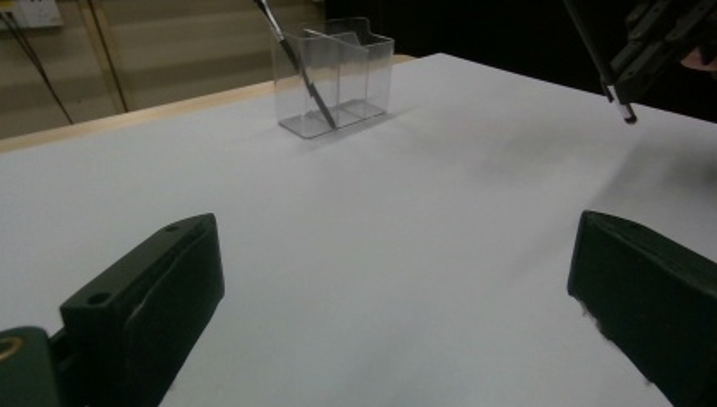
Give me the depth of the holder located at x=333, y=78. Answer in cm.
Answer: 37.4 cm.
Give me the depth of point x=208, y=308. Answer in cm.
Answer: 8.3 cm.
Give me the depth of point x=657, y=201. Answer in cm.
Answer: 32.5 cm.
Give me the depth of point x=304, y=119. Answer in cm.
Answer: 38.0 cm.
Give me the depth of point x=263, y=31. Answer in cm.
Answer: 158.0 cm.
